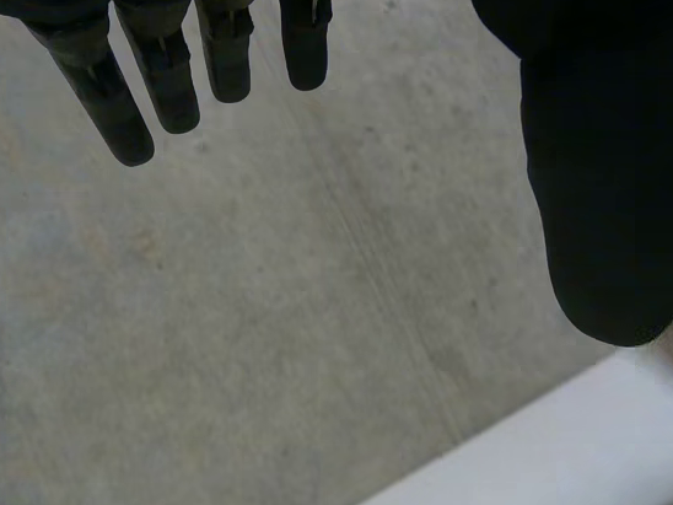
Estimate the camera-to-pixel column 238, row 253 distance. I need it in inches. 23.8
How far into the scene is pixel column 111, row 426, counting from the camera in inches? 21.7
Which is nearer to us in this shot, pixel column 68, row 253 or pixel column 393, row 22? pixel column 68, row 253
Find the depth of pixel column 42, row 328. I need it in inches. 21.8
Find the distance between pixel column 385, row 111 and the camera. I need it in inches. 26.2
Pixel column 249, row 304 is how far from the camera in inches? 23.6
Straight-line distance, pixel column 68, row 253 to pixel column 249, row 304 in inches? 8.9
